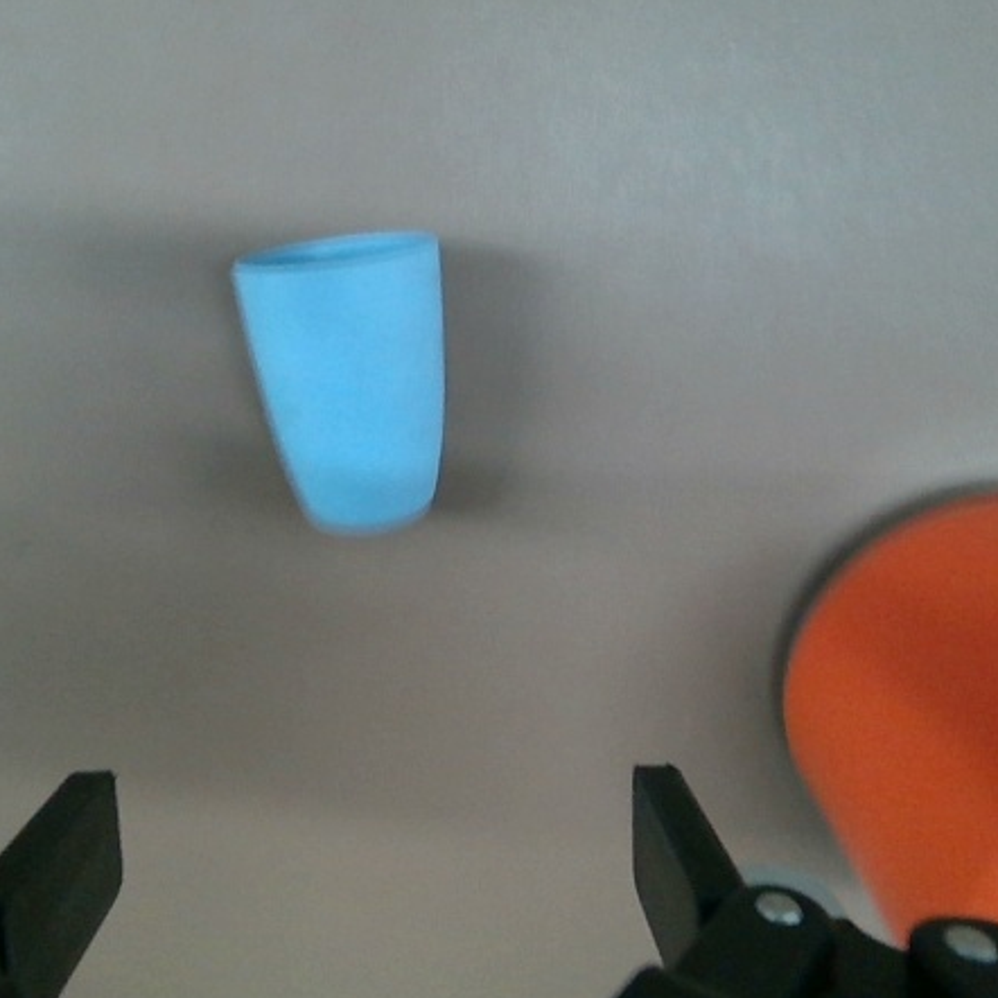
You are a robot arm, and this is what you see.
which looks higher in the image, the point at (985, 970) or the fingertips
The fingertips.

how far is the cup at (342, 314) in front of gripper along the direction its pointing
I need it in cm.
14.6 centimeters.

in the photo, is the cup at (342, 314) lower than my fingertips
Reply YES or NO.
NO.

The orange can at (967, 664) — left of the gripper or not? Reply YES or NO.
NO.

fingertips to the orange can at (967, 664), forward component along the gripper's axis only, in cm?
11.4 centimeters.

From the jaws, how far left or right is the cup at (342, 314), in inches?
0.8 inches left.

